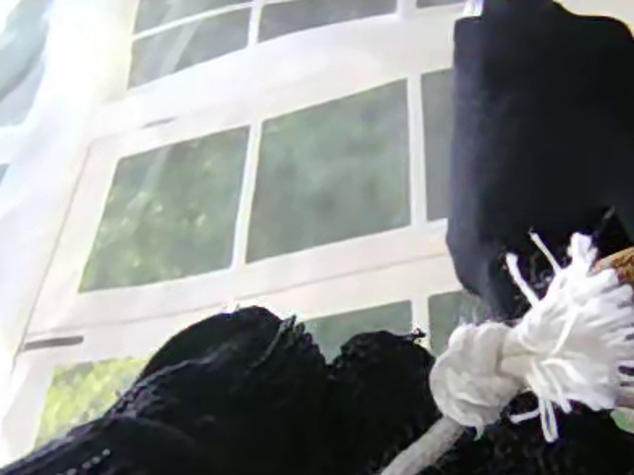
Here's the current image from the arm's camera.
I want to know how far the point at column 503, row 199 is from the point at column 112, row 23. I need it in centimetres. Digits only.
89.7
Depth of the point at column 287, row 298 from the viewer in centimetres? Digits only.
72.3
Does the point at column 503, row 199 fall at a range of less than 60 cm from the camera? (yes/no)
Yes
Compute the depth of the point at column 600, row 193 in camera coordinates. I need it in centimetres. Digits only.
26.1
What's the depth to the point at column 16, row 141 in centimetres? Digits only.
100.1
depth from camera for the point at column 560, row 130
I need it in centimetres. Digits only.
26.8
distance from camera to the point at column 355, row 88 in centimetres? Digits only.
86.7
